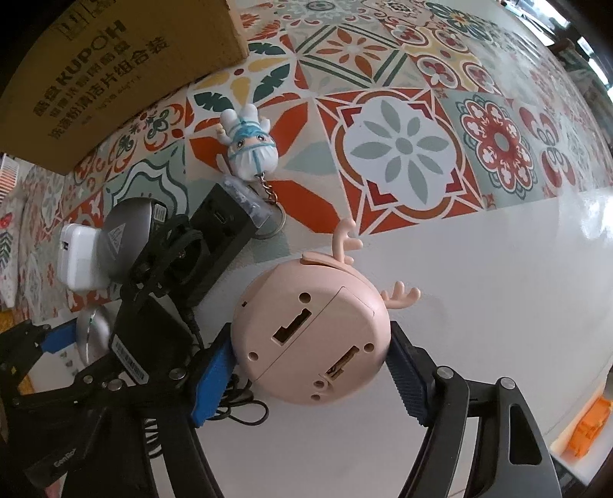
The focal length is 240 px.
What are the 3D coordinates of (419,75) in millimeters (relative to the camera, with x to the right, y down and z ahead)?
(84, -145, 124)

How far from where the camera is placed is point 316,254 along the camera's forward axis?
97mm

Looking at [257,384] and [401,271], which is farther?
[401,271]

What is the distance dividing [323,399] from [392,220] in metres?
0.10

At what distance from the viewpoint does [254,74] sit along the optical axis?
0.13 metres

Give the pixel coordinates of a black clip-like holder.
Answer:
[207,241]

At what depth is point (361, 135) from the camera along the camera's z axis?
0.413 ft

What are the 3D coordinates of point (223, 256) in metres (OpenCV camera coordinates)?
(-0.041, -0.003, 0.107)

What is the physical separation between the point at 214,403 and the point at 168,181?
0.455ft

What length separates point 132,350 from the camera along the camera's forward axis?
102 mm

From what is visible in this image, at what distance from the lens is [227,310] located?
0.13 m

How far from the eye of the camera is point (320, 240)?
0.415ft

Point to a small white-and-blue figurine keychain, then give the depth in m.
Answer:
(251,149), 0.103 m

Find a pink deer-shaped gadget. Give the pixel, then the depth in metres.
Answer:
(310, 335), 0.089 metres

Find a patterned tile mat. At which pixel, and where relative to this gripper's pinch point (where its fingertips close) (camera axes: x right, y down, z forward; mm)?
(402, 142), offset (56, -112, -5)

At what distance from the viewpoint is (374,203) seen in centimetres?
12.5

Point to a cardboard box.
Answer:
(95,65)

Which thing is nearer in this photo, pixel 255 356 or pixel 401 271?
pixel 255 356

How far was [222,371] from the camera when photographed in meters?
0.09

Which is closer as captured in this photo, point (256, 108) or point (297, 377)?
point (297, 377)

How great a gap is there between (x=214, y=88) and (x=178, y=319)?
17.0 cm

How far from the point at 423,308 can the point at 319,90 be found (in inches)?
6.10
